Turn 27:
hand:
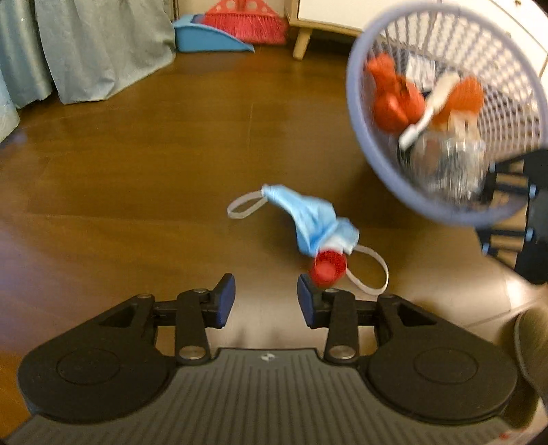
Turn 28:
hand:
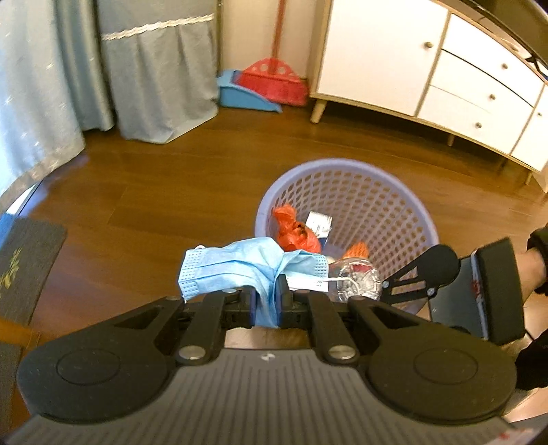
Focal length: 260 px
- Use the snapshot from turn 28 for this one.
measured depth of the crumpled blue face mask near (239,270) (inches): 5.0
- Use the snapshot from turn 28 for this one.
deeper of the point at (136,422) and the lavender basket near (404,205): lavender basket near (404,205)
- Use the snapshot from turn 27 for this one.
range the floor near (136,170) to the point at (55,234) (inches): 6.1
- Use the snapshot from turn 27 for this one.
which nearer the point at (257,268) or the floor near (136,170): point at (257,268)
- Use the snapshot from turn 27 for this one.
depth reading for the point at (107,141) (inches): 14.6
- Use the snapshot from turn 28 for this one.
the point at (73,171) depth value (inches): 24.2
